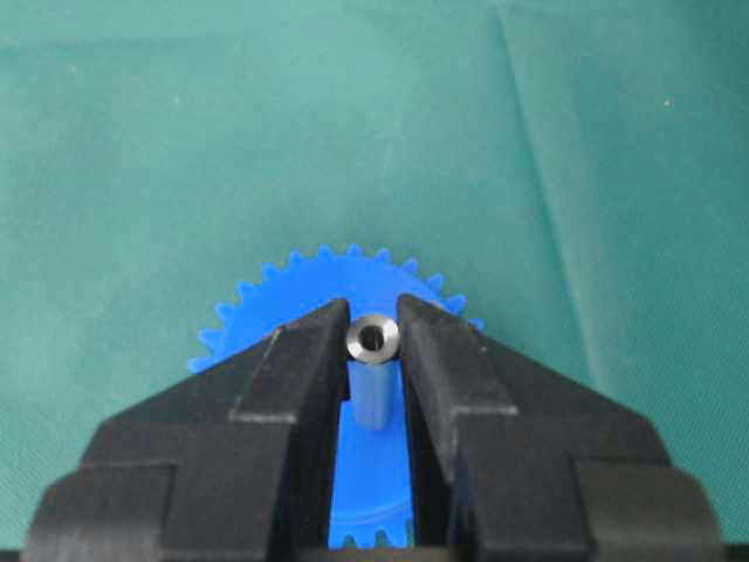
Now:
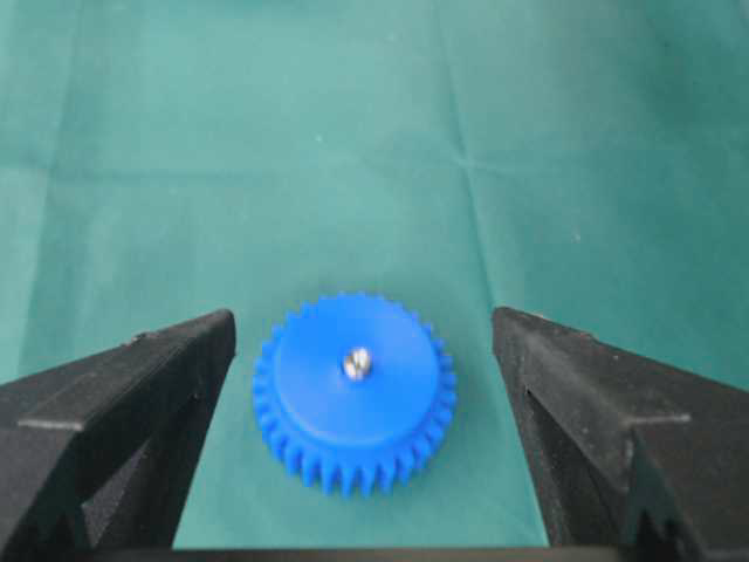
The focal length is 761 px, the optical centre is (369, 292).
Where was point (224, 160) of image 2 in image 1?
[145, 22]
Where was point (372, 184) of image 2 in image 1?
[363, 42]
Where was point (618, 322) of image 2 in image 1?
[736, 226]
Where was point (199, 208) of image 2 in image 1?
[113, 96]
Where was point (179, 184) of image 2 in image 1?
[82, 62]
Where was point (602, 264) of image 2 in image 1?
[706, 139]
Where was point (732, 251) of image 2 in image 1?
out of view
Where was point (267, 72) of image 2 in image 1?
out of view
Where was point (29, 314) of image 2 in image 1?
out of view
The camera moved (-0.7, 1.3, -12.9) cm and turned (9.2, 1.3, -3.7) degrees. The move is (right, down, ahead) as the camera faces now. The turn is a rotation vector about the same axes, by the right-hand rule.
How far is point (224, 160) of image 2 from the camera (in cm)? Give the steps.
Match in image 1: (145, 22)
Lens distortion: small
Corrected for the turn = (145, 22) rotated by (-9.2, -1.3, 3.7) degrees = (150, 138)
Parallax in x = 150 - 224 = -74 px
Pixels from centre = 150 - 369 = -219 px
Depth = (focal length * move right - pixels from centre * move ahead) / parallax = (761 * (-0.7) - (-219) * (-12.9)) / (-74) = (-532.7 - 2825.1) / (-74) = -3357.8 / (-74) = 45.4 cm
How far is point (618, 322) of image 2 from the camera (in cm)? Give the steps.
Match in image 1: (736, 226)
Lens distortion: small
Corrected for the turn = (736, 226) rotated by (-9.2, -1.3, 3.7) degrees = (715, 372)
Parallax in x = 715 - 618 = 97 px
Pixels from centre = 715 - 369 = 346 px
Depth = (focal length * move right - pixels from centre * move ahead) / parallax = (761 * (-0.7) - 346 * (-12.9)) / 97 = (-532.7 - (-4463.4)) / 97 = 3930.7 / 97 = 40.5 cm
